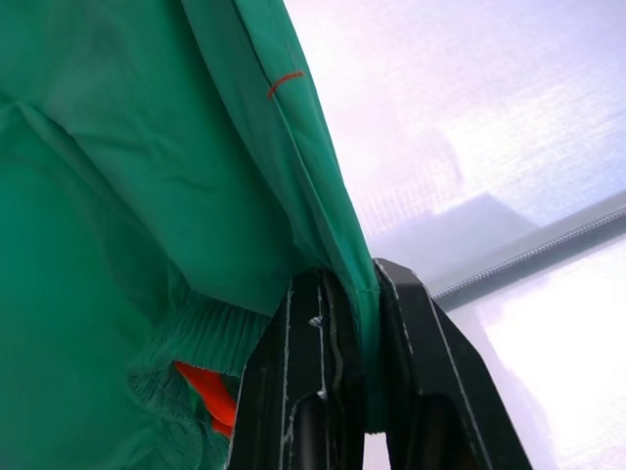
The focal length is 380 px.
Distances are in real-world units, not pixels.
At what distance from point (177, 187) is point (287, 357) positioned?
0.06 m

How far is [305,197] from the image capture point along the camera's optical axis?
75mm

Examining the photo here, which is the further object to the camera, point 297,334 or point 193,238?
point 193,238

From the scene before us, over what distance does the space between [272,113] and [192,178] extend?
0.04 meters

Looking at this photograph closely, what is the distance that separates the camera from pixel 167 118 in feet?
0.34

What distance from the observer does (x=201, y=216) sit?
0.337ft

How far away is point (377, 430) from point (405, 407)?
0.043ft

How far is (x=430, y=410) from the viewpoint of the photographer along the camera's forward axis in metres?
0.06

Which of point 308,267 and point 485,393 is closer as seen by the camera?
point 485,393

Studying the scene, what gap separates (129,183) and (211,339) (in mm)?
48

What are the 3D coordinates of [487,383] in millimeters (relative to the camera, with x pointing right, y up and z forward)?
(28, -25, 62)

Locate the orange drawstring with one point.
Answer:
(207, 393)

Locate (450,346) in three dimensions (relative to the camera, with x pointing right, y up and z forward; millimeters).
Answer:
(23, -19, 65)

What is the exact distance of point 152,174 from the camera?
4.10 inches

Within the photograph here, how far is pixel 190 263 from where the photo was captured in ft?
0.33

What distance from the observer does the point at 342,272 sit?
0.07 meters

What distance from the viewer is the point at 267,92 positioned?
2.76 inches
